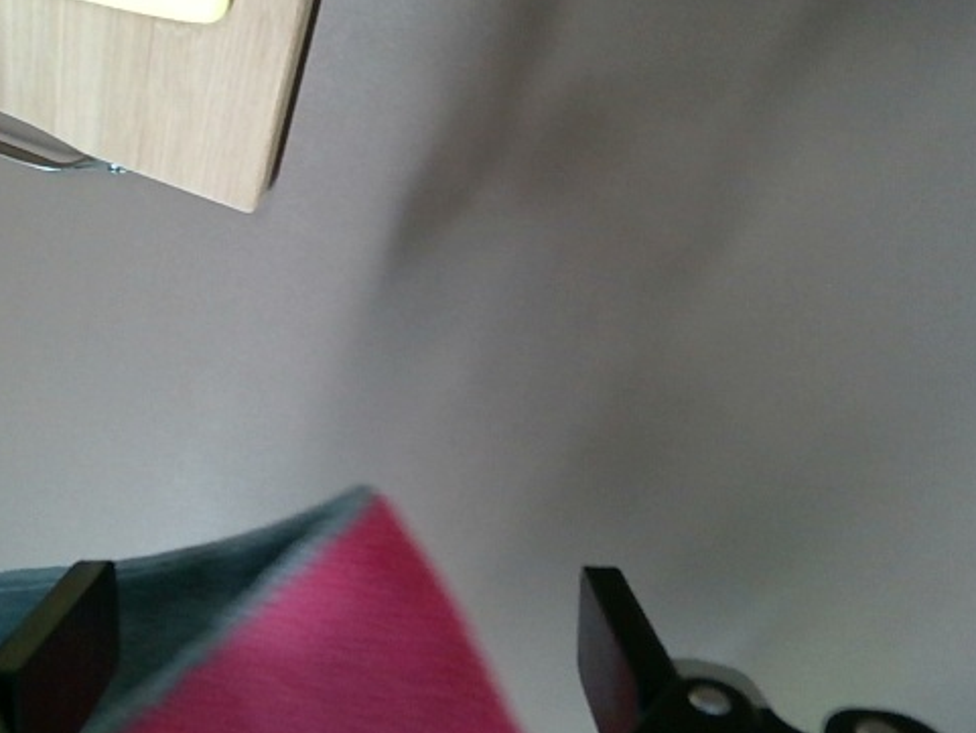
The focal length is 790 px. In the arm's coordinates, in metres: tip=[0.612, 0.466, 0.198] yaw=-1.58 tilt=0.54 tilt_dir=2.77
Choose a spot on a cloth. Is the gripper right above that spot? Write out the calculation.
Cloth: pixel (301, 648)
Going straight down, the gripper lands at: (474, 169)
Gap right in the picture ≈ -0.009 m
Gap up in the picture ≈ -0.010 m
Picture right, in the arm's axes = (cos(yaw), sin(yaw)) = (cos(-1.58), sin(-1.58)) = (-0.009, -1.000)
Picture up, in the arm's axes = (-sin(yaw), cos(yaw)) = (1.000, -0.009)
Move = gap right * picture right + gap up * picture up = -0.009 * (-0.009, -1.000) + (-0.010) * (1.000, -0.009) = (-0.010, 0.009) m
Goal = tip + move = (0.612, 0.466) + (-0.010, 0.009) = (0.602, 0.475) m
Length of the move = sqrt((-0.010)^2 + 0.009^2) = 0.013 m
Lined up (within 0.02 m)? 0.013 < 0.02, so yes
